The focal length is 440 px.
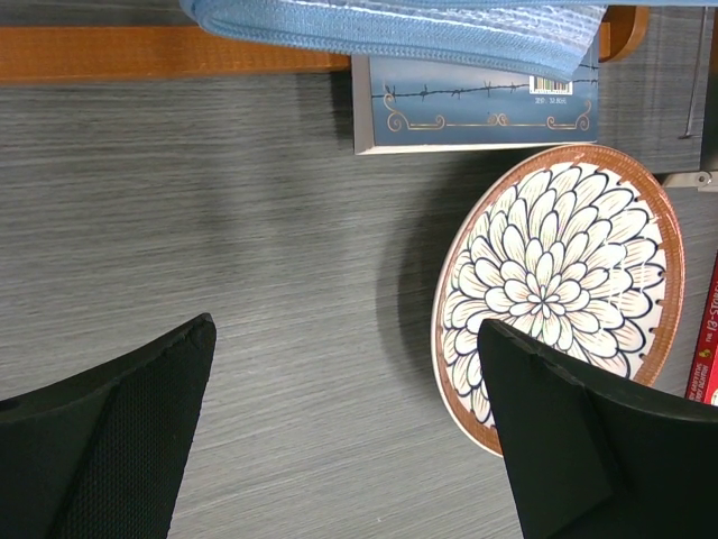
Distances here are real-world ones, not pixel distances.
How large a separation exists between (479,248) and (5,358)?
26.3 cm

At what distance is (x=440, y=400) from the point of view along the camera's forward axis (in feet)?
0.986

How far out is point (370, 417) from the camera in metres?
0.283

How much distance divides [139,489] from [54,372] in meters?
0.158

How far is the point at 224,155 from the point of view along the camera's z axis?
0.227m

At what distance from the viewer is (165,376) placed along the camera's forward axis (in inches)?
4.31

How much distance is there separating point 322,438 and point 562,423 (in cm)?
20.6

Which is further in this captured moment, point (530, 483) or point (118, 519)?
point (530, 483)

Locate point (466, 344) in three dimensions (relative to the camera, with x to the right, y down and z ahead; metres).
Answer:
(0.069, 0.047, 0.288)

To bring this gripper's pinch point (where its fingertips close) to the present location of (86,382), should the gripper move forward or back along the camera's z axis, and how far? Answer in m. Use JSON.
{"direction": "back", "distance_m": 0.060}

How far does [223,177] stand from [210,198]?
0.041 feet

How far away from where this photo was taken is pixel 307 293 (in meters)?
0.255

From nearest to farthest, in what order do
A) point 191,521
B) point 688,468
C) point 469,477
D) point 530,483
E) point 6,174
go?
point 688,468
point 530,483
point 6,174
point 191,521
point 469,477

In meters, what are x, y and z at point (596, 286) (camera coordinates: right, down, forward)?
(0.174, 0.011, 0.323)

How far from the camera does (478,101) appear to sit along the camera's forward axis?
224mm

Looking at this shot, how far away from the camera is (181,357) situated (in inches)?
4.70

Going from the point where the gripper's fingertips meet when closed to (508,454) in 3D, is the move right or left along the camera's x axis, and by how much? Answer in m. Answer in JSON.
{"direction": "right", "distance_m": 0.045}

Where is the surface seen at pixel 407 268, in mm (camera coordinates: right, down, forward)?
(30, -2, 275)

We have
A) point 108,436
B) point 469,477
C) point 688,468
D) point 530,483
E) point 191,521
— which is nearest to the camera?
point 688,468

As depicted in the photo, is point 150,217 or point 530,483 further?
point 150,217

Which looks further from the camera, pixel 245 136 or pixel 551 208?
pixel 551 208

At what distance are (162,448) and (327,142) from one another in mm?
182

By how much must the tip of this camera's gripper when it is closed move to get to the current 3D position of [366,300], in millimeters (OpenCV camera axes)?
(7, -1, 119)

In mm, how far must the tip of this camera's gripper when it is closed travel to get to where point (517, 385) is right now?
57

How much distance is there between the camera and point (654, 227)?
0.305 m

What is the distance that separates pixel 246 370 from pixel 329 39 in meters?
0.202

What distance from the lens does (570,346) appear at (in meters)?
0.324
